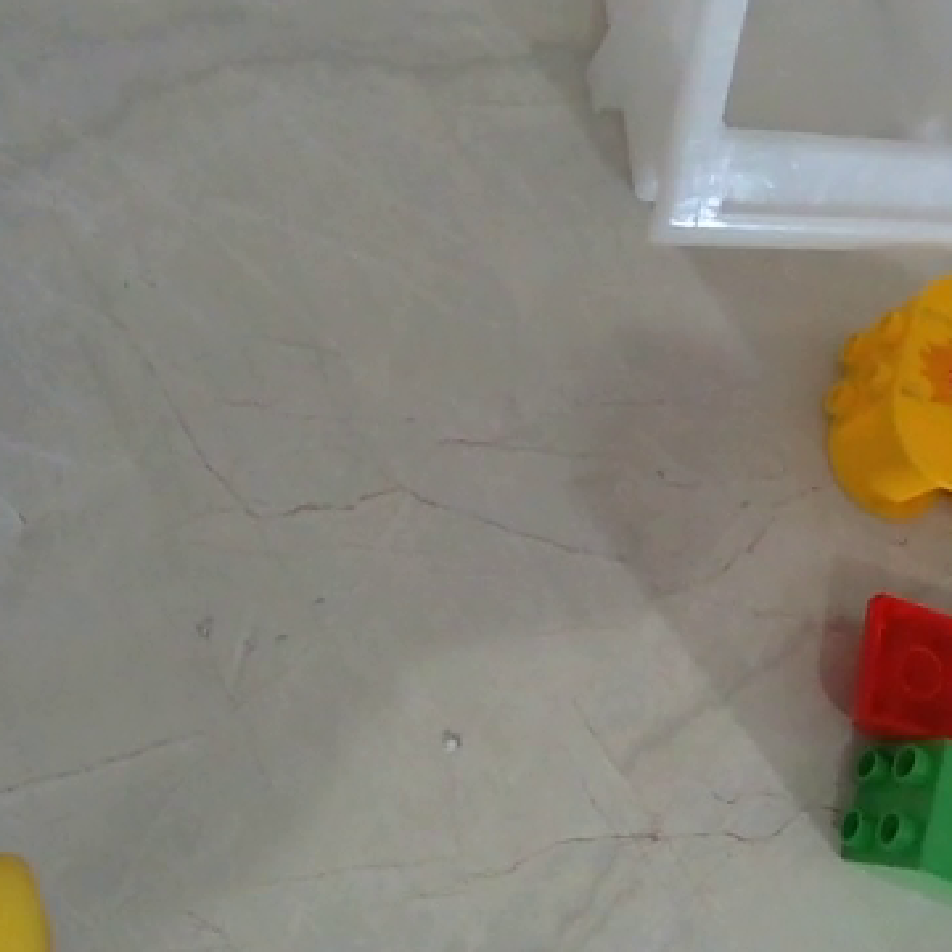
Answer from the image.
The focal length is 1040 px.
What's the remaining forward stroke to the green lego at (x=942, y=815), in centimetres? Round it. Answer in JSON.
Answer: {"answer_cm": 12}
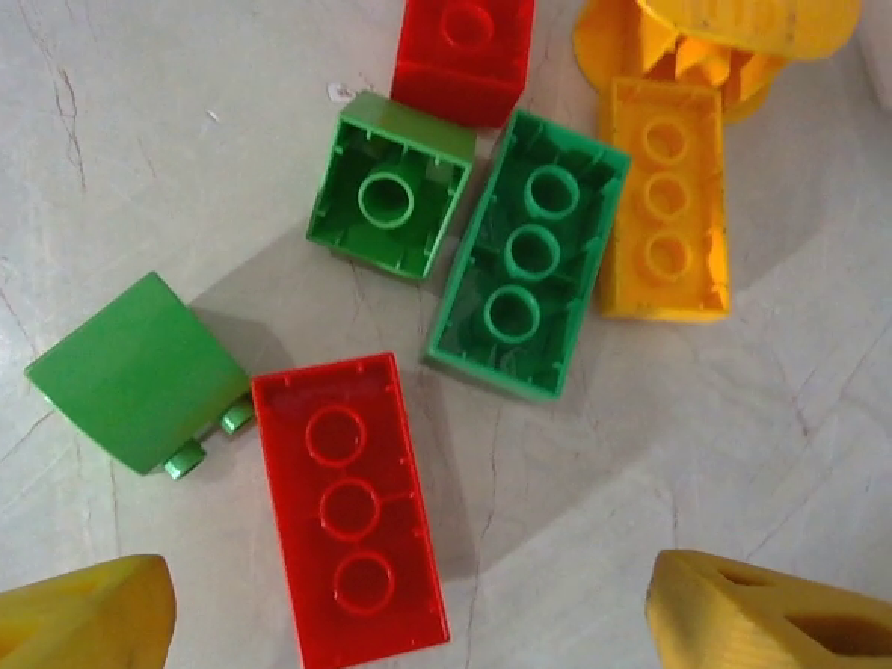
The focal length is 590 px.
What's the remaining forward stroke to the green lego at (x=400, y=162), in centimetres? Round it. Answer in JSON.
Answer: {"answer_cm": 8}
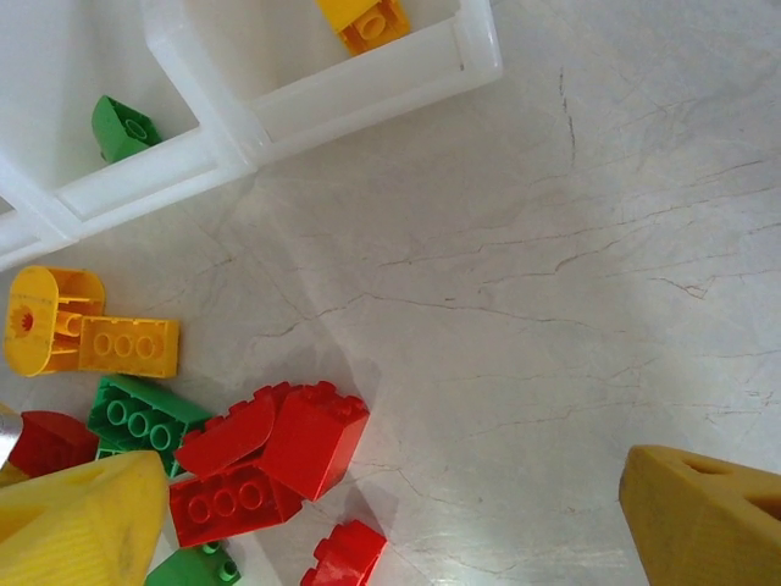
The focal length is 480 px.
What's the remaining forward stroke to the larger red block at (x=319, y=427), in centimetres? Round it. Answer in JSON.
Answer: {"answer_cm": 9}
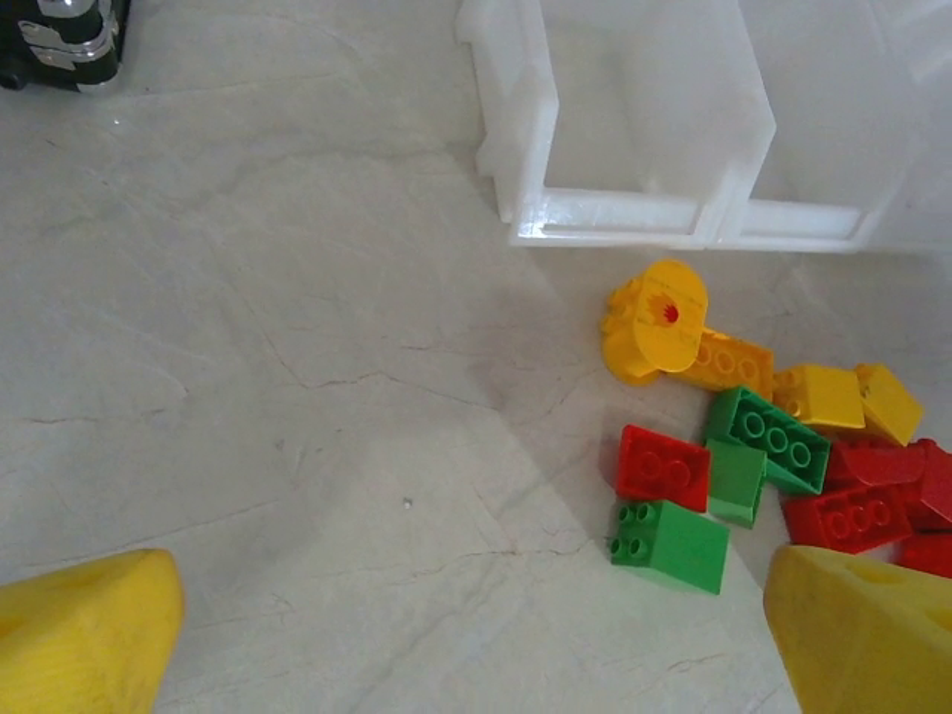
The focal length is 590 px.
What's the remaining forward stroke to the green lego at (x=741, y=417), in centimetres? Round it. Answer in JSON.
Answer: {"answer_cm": 19}
